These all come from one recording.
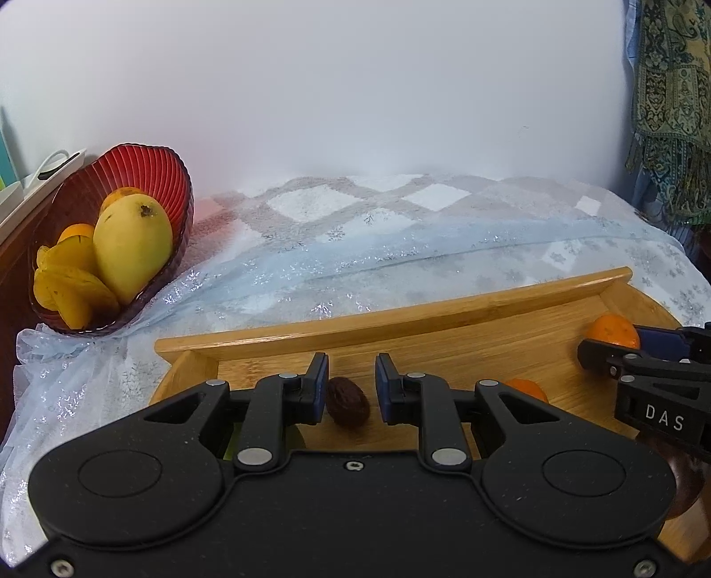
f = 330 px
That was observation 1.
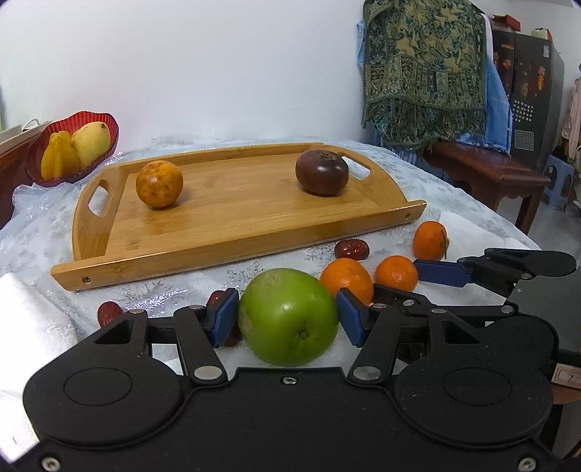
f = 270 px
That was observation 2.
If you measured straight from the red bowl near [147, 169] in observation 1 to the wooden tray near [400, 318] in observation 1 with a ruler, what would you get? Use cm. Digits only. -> 30.3
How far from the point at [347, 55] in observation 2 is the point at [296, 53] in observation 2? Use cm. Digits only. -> 16.7
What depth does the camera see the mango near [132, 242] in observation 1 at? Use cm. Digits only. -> 21.3
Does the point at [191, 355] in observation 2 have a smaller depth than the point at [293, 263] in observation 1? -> Yes
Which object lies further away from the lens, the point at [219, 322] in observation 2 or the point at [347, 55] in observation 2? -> point at [347, 55] in observation 2
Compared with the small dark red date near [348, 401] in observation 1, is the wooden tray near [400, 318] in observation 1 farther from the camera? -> Yes
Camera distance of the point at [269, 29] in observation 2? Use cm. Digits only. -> 58.4
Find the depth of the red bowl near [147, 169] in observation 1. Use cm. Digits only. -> 29.3
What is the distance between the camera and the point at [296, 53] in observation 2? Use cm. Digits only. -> 64.6
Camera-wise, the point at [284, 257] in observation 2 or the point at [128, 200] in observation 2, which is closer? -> point at [284, 257] in observation 2
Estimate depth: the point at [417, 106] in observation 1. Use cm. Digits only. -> 41.2
